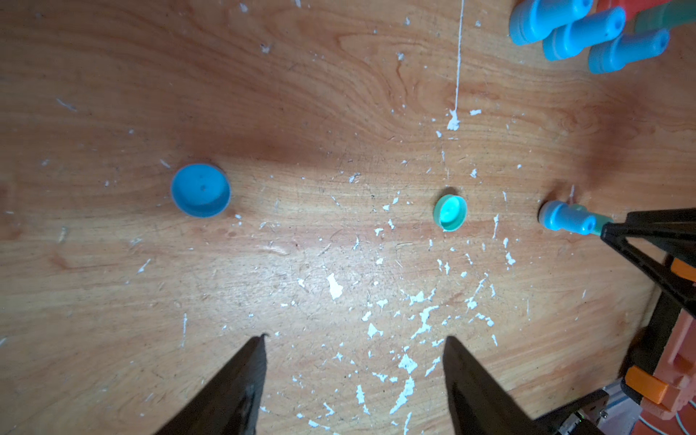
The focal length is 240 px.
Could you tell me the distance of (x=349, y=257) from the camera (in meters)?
0.172

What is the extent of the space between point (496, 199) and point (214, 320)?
22.9 cm

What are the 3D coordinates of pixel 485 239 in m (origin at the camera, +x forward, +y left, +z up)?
(0.218, -0.119, -0.024)

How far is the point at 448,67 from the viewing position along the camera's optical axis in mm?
164

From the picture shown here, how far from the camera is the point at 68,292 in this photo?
121mm

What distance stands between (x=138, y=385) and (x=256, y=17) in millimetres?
203

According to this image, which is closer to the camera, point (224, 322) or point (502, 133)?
point (224, 322)

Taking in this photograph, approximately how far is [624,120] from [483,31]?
0.684 ft

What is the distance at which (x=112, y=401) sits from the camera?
0.140 m

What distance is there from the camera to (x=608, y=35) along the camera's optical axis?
15.8 centimetres

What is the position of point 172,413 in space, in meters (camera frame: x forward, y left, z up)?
(0.154, 0.114, -0.121)

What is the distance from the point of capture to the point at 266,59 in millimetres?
126

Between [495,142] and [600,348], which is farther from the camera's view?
[600,348]

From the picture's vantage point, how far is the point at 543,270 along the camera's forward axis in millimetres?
262

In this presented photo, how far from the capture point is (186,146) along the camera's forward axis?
123 millimetres

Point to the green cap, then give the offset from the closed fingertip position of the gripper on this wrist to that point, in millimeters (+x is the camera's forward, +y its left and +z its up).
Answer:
[450,212], offset (98, -78, 49)

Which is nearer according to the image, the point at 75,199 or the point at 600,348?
the point at 75,199

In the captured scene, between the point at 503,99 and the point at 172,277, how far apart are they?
0.819 feet
